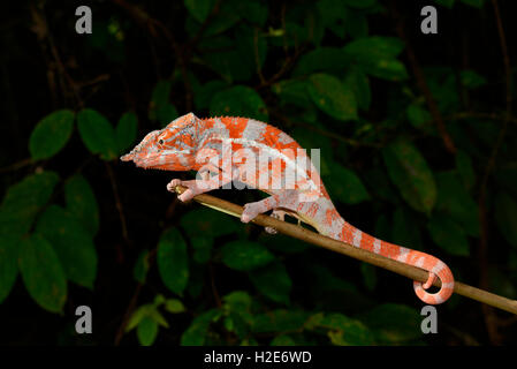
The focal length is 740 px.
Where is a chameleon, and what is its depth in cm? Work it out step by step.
Location: (273, 178)
Opposite edges: (151, 132), (453, 277)
Span in pixels = sqrt((453 - 151)^2 + (277 - 132)^2) = 335 px
True span: about 26.0 cm
Depth = focal length * true span / span in pixels = 740 * 26.0 / 335 = 57.4 cm
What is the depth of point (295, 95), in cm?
84.8
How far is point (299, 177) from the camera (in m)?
0.580
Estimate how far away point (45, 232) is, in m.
0.817
